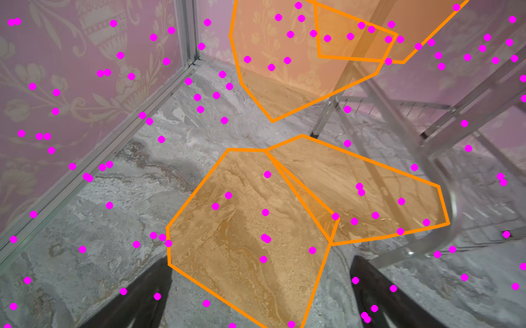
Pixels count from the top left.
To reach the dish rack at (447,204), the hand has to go right.
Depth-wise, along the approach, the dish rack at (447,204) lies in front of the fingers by 0.06 m.
